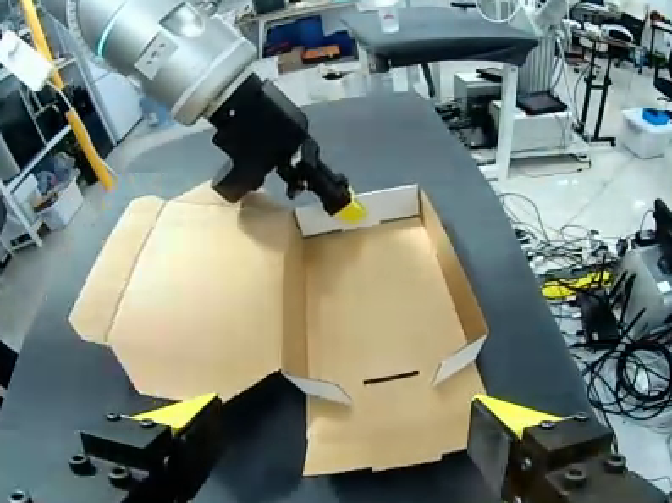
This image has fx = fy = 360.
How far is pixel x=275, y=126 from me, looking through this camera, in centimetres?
It's about 29.2 centimetres away.
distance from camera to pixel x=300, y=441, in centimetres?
Roughly 24.1 centimetres from the viewpoint.
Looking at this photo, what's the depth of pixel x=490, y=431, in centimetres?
That's 8.6 centimetres.
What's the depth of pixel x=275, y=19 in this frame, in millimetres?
It's roughly 3555 millimetres from the lens.
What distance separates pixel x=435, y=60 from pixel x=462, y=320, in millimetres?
I'd say 1195 millimetres.
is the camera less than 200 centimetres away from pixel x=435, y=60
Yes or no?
Yes
